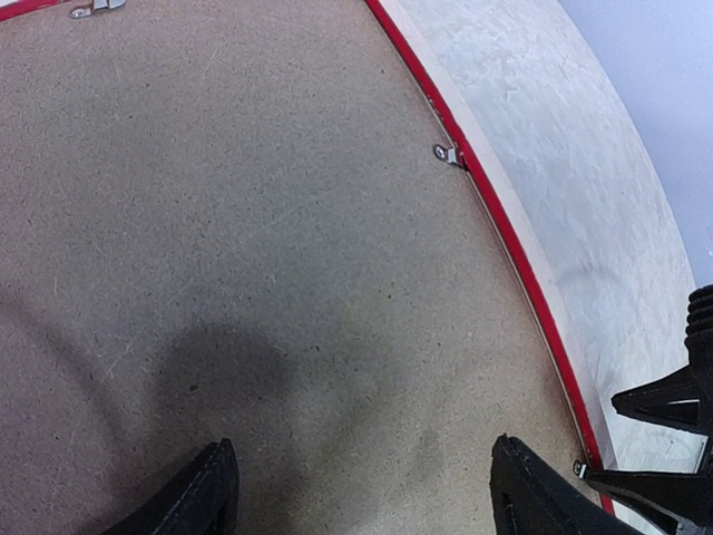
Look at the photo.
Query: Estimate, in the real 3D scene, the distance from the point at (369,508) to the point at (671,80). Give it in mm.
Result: approx. 624 millimeters
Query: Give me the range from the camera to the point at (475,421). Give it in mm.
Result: approx. 142 millimeters
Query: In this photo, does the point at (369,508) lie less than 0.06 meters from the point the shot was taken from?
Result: nope
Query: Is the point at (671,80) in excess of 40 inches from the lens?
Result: nope
